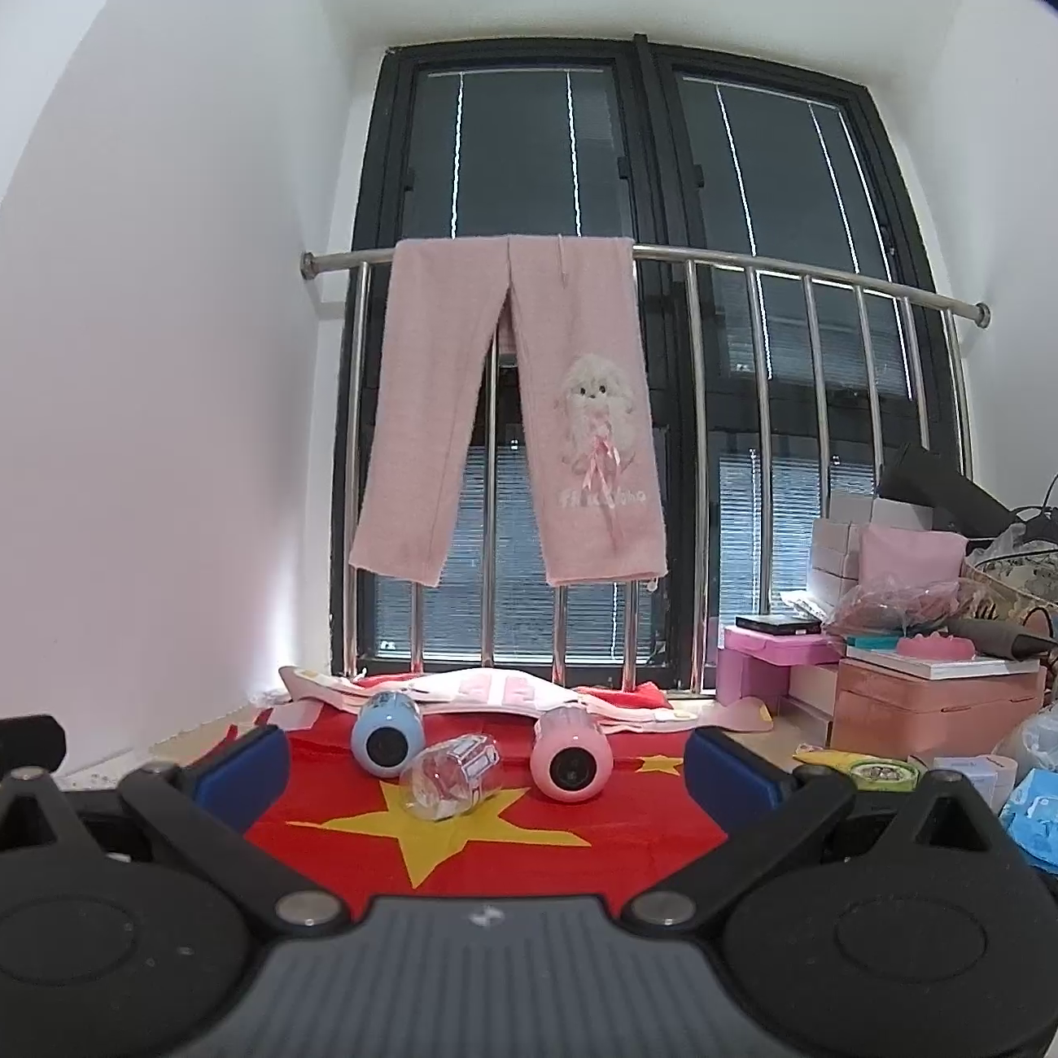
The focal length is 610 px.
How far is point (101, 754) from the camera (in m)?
0.574
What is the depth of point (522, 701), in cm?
92.2
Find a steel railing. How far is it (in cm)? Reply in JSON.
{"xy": [679, 255], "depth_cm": 102.0}
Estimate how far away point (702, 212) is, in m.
1.140
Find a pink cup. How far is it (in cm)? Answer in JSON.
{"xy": [570, 754], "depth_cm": 55.3}
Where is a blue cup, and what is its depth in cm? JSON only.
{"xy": [385, 736], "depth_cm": 61.8}
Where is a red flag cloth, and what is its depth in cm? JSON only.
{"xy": [339, 824], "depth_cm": 49.0}
